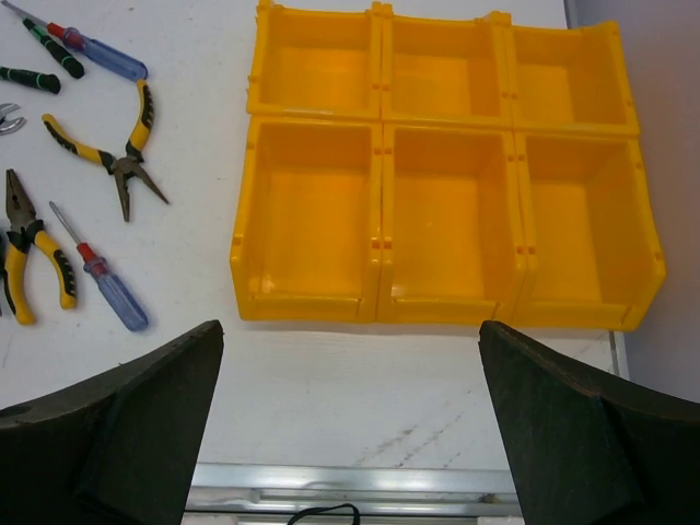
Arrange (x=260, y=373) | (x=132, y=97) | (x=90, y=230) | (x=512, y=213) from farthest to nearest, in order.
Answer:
1. (x=132, y=97)
2. (x=90, y=230)
3. (x=260, y=373)
4. (x=512, y=213)

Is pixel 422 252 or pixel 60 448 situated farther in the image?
pixel 422 252

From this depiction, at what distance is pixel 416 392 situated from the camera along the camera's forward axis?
1.291 ft

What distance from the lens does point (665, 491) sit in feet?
0.205

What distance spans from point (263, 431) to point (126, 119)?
35.3 cm

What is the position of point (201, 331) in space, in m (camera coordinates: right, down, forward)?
(-0.048, 0.021, 0.134)

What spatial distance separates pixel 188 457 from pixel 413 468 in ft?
0.990

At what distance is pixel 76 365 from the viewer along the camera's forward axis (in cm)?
38.4

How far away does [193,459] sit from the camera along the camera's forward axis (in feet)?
0.400

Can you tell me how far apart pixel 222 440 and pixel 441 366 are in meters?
0.206

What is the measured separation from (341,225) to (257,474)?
239mm

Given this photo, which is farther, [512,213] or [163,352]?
[512,213]

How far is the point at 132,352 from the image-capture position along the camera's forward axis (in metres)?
0.390

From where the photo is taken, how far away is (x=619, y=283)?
39.5 cm

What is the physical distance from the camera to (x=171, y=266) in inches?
16.32

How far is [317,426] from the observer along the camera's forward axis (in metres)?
0.381

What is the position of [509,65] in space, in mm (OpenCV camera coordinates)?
(146, -190, 404)

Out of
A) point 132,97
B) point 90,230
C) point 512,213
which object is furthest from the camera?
point 132,97

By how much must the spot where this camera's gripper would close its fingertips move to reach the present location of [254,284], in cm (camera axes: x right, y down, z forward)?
(-8.8, -0.6, 23.3)

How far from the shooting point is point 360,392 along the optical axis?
1.283 feet

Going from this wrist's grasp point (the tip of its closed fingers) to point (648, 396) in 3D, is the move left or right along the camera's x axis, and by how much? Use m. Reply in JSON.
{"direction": "right", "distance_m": 0.058}

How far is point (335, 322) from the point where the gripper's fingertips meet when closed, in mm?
262

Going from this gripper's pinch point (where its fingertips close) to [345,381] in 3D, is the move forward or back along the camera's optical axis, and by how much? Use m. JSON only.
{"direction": "forward", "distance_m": 0.244}

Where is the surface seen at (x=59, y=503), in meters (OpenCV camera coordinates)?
(-0.047, 0.038, 0.068)

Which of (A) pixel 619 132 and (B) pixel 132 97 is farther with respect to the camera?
(B) pixel 132 97

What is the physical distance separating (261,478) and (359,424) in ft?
0.309

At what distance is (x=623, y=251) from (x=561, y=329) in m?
0.093
